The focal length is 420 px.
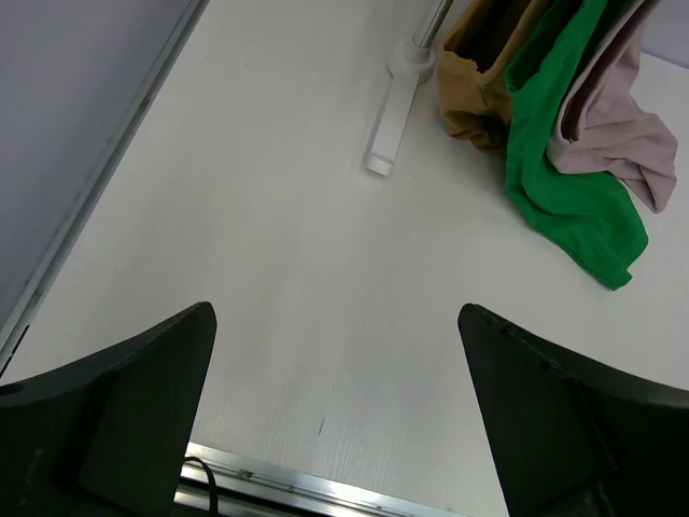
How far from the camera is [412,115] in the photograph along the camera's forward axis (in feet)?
1.742

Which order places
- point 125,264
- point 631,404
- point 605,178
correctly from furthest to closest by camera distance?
1. point 605,178
2. point 125,264
3. point 631,404

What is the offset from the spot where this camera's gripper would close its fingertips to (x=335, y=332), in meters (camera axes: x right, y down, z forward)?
(-0.009, 0.051, 0.274)

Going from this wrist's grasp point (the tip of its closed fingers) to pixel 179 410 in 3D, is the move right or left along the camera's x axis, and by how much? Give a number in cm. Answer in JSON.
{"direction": "left", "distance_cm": 4.6}

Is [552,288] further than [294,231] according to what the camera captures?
Yes

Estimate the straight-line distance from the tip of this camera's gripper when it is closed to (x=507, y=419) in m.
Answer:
0.063

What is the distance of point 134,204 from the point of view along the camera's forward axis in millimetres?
430

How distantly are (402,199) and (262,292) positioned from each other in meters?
0.193

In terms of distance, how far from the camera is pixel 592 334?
1.559 ft

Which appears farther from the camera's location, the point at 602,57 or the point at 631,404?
the point at 602,57

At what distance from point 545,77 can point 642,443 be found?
1.139 ft

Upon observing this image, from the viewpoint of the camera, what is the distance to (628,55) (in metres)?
0.543

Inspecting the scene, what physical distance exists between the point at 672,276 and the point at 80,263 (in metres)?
0.679

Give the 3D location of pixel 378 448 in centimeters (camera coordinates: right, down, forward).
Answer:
(3.0, 17.6, 39.4)

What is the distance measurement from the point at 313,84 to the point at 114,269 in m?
0.315

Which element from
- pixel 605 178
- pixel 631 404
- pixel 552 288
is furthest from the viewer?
pixel 605 178

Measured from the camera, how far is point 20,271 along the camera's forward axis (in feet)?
1.314

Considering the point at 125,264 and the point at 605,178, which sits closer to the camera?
the point at 125,264

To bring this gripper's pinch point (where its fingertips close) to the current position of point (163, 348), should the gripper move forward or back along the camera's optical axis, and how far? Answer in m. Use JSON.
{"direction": "back", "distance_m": 0.041}

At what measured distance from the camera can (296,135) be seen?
0.491 metres

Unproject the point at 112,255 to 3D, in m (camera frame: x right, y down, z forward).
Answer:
(-0.229, -0.006, 0.409)

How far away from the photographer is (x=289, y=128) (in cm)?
49.2

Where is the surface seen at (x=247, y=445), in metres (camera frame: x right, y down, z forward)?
(-0.089, 0.165, 0.376)

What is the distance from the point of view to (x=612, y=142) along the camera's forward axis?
1.673 feet

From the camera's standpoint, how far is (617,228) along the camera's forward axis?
0.508m

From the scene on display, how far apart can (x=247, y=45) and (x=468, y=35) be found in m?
0.292

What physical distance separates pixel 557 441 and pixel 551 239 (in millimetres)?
466
